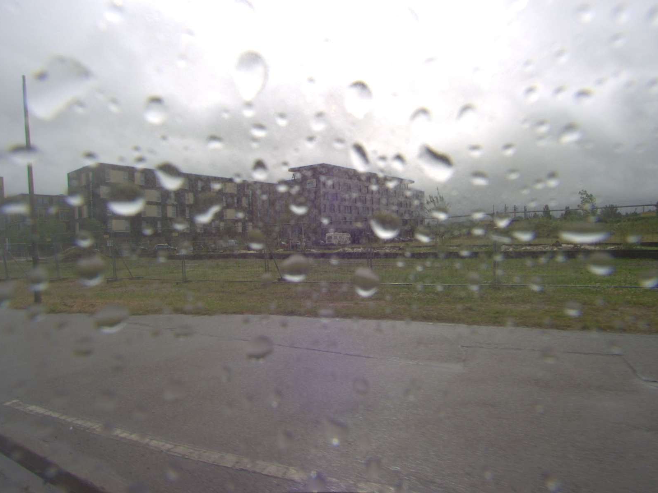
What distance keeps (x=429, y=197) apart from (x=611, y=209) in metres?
28.3

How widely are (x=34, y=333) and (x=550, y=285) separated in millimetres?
11773

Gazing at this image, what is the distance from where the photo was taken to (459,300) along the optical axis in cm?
876

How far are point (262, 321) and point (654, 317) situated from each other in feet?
20.4

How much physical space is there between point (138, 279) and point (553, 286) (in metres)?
14.4

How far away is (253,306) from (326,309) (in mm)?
1601

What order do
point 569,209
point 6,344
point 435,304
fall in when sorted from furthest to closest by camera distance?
point 569,209
point 435,304
point 6,344

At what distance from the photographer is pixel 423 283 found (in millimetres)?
12228

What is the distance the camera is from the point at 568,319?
246 inches

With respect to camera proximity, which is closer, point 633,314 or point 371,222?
point 633,314

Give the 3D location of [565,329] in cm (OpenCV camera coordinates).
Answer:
(333, 113, 569)

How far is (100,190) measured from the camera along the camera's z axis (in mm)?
74359

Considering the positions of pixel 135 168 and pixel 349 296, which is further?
pixel 135 168

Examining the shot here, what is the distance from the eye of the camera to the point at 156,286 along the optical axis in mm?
13821

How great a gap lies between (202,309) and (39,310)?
13.6ft

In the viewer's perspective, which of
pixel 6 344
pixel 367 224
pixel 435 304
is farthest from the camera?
pixel 367 224

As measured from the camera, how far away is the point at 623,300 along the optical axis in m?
7.99

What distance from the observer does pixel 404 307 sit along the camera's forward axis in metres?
7.81

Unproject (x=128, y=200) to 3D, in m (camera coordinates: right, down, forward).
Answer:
(-38.81, -8.50, 78.25)

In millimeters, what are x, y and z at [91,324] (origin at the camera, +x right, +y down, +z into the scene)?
(-4445, 1406, 7519)

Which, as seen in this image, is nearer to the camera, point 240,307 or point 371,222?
point 240,307

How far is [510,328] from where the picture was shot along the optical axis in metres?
5.97

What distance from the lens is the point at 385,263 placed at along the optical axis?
24.5 meters
